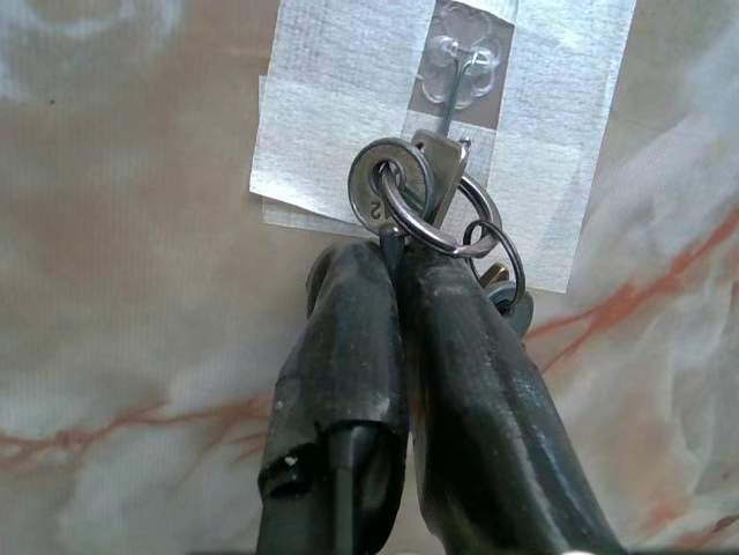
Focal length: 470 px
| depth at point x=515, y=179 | 122 millimeters |
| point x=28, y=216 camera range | 102 millimeters |
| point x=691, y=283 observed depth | 153 millimeters |
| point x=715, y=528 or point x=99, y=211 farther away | point x=715, y=528 |
